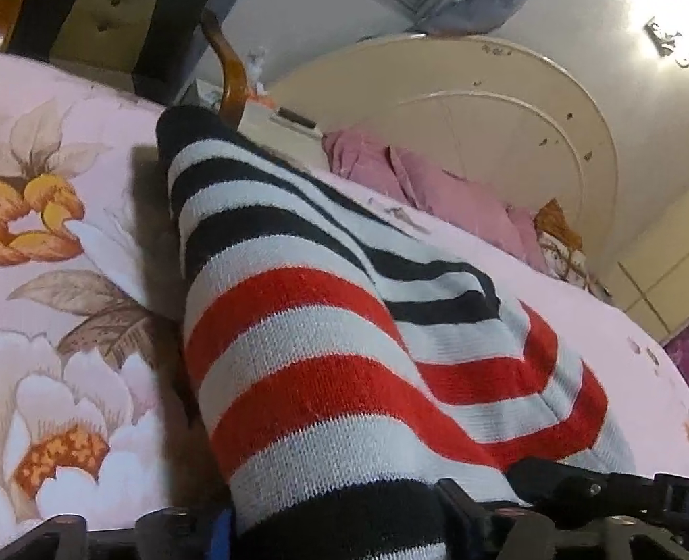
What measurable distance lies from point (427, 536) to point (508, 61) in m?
1.793

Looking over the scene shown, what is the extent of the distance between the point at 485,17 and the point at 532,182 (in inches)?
31.75

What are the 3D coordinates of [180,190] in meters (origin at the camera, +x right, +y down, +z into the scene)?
(-0.056, -0.032, 0.167)

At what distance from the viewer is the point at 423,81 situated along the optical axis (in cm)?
157.8

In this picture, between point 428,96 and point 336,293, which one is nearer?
point 336,293

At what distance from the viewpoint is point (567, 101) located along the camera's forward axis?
1761 mm

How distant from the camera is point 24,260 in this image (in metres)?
0.151

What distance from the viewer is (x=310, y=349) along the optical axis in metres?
0.117

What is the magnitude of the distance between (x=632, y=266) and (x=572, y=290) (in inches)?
93.79

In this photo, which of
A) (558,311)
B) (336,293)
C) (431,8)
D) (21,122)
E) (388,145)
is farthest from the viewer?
(388,145)

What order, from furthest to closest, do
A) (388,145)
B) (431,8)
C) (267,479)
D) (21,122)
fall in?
(388,145) > (431,8) > (21,122) > (267,479)

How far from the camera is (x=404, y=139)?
5.642 ft

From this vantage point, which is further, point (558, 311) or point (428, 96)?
point (428, 96)

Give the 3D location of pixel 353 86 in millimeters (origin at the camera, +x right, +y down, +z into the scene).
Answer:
(28, -622, 1539)

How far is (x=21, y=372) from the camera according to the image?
0.125 m

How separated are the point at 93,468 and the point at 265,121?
1.400 m

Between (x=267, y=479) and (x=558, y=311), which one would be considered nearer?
(x=267, y=479)

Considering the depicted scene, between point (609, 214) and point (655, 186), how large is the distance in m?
0.370

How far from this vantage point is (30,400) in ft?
0.397

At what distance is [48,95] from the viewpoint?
22.3 cm

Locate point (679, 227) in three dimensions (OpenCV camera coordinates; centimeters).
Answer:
(186.7, -37.5, 239.9)

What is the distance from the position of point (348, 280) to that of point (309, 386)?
0.136ft

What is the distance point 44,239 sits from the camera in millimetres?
163
